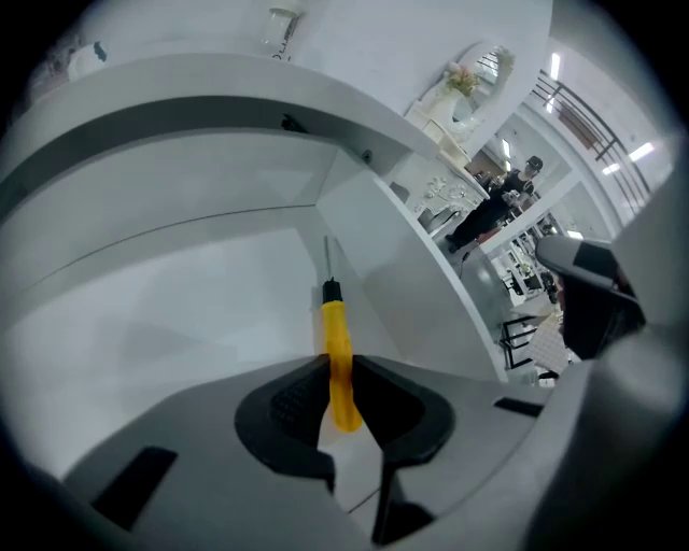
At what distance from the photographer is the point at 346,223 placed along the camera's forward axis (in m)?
0.157

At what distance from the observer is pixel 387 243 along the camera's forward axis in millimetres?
126

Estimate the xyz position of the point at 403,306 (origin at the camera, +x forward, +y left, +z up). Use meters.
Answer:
(0.127, -0.049, -0.026)

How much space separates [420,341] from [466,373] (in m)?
0.044

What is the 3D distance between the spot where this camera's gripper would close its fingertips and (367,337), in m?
0.029

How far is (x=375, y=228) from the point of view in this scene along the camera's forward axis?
13.1cm

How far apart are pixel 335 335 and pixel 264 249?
9.5cm

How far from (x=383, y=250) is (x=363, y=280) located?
0.039 m

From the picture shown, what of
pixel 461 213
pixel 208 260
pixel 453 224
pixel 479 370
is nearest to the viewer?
pixel 479 370

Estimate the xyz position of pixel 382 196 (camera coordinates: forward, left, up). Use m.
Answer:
(0.117, -0.030, 0.061)

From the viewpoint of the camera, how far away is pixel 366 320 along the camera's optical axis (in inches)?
5.66

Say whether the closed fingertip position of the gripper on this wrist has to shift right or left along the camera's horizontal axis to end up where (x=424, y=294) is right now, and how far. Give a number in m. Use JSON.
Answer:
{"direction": "right", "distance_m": 0.051}

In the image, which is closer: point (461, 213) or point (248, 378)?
point (248, 378)

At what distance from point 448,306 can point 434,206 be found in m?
0.756

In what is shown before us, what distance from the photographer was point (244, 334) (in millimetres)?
98

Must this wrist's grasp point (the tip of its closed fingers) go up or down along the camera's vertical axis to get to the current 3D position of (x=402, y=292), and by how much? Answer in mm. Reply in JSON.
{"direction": "up", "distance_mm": 39}

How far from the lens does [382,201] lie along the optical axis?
118mm

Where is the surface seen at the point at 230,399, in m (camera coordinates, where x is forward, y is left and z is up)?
(0.078, 0.074, -0.083)

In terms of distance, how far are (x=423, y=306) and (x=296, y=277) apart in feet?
0.343

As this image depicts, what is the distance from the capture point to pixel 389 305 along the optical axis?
0.453 ft

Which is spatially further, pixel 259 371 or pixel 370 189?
pixel 370 189

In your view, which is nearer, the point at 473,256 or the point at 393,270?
the point at 393,270

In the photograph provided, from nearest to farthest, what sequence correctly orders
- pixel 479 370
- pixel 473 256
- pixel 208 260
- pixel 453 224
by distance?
pixel 479 370, pixel 208 260, pixel 453 224, pixel 473 256

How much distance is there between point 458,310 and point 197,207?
22.0 cm

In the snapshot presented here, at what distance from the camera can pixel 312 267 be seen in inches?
5.78

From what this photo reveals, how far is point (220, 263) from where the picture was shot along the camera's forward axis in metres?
0.112

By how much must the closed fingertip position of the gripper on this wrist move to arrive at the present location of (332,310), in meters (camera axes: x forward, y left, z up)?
(0.008, 0.016, 0.027)
